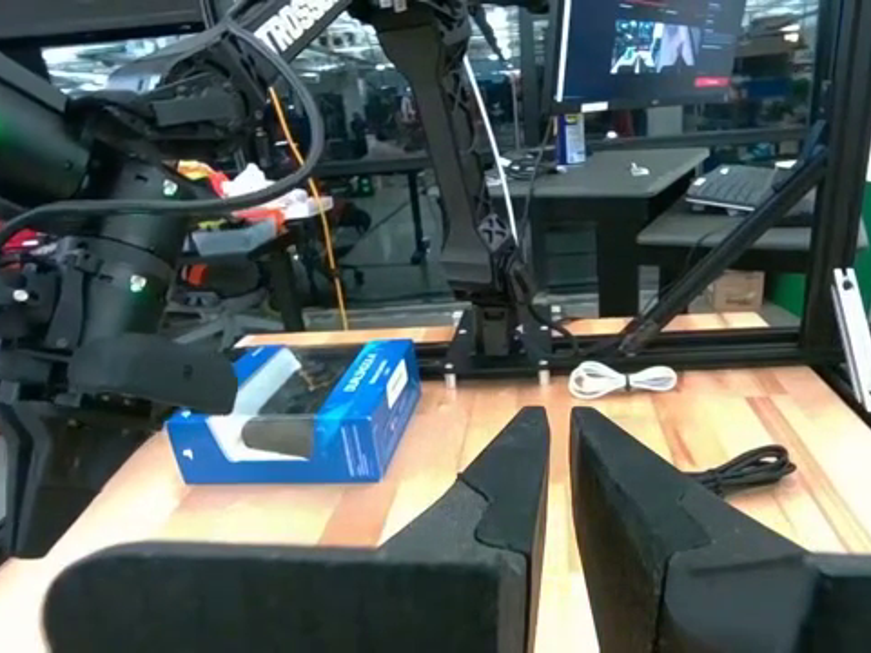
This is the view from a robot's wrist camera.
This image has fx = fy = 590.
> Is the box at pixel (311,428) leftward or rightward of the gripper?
left
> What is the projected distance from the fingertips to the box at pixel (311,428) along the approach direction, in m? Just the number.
0.346
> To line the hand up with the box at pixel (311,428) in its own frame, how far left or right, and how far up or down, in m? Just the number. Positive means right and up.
[-0.176, -0.193]
